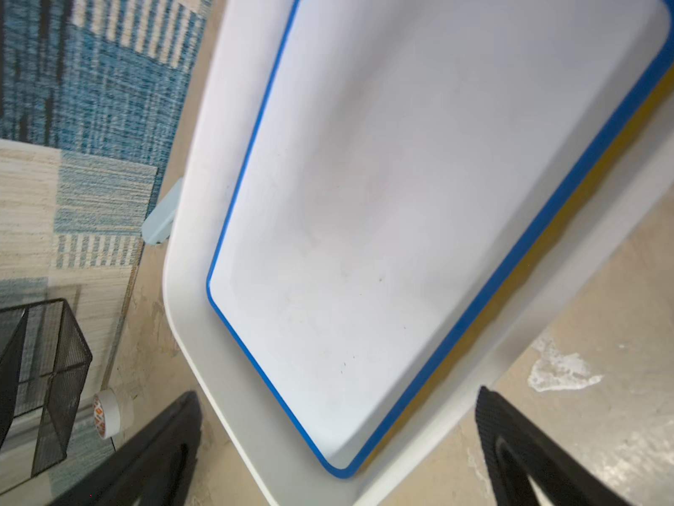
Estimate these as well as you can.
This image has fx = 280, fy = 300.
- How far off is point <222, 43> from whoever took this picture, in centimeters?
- 20.0 centimeters
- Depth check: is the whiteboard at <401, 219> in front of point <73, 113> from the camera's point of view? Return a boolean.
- true
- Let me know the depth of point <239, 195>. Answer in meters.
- 0.267 meters
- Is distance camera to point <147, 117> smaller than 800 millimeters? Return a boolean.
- true
